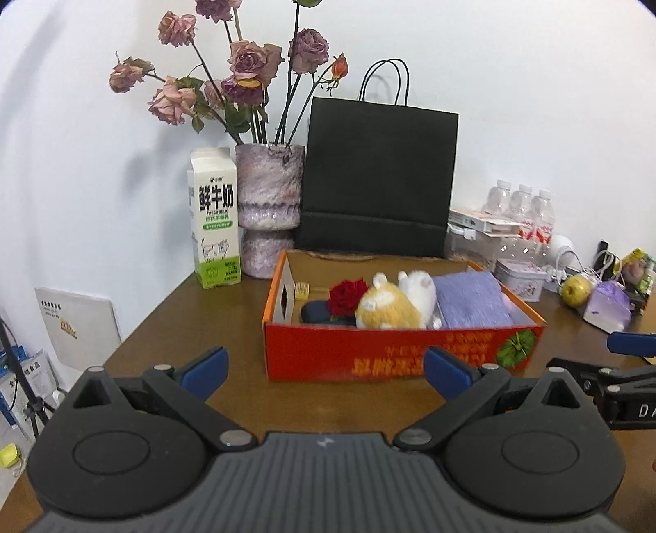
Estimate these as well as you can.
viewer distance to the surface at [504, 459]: 4.6 cm.
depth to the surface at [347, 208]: 50.9 cm.
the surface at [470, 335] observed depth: 29.1 cm.
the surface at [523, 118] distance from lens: 51.9 cm.
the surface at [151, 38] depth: 46.9 cm.
